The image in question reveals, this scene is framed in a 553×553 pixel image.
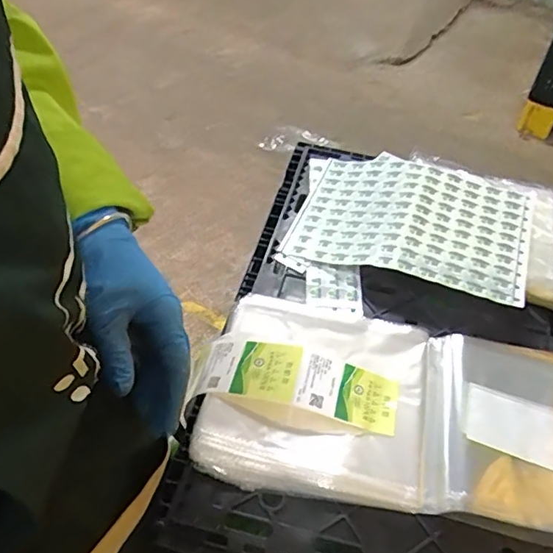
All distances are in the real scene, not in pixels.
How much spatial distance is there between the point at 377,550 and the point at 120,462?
21.9 cm

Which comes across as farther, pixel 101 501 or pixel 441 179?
pixel 441 179

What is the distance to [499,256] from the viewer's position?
63.0 cm

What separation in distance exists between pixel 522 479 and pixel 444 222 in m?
0.320

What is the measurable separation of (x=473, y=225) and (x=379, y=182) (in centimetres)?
13.7

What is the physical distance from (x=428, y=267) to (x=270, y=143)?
1607 mm

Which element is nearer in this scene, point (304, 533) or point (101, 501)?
point (101, 501)

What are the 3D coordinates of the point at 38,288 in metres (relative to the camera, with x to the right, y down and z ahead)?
(-0.119, 0.006, 0.277)

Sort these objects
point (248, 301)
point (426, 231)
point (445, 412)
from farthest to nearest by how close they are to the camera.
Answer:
point (426, 231) → point (248, 301) → point (445, 412)

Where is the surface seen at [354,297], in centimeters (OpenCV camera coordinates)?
(8.9, 2.4, 61.4)

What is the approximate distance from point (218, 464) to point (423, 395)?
0.207m

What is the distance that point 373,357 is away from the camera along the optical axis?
0.546 m

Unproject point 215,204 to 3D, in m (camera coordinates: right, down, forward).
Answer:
(-0.216, -0.257, 1.975)

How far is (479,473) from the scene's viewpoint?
45.5 cm

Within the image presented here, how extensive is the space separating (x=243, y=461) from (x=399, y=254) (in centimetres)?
29.6

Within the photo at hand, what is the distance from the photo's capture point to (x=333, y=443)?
0.479 m

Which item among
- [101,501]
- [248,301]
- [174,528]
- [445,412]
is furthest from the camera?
[248,301]

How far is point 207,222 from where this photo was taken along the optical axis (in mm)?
1936

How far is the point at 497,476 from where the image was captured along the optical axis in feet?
1.487

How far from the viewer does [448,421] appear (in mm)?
489

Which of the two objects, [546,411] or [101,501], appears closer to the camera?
[101,501]

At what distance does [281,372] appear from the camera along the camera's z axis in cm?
51.0

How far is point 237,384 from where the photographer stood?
0.508 meters
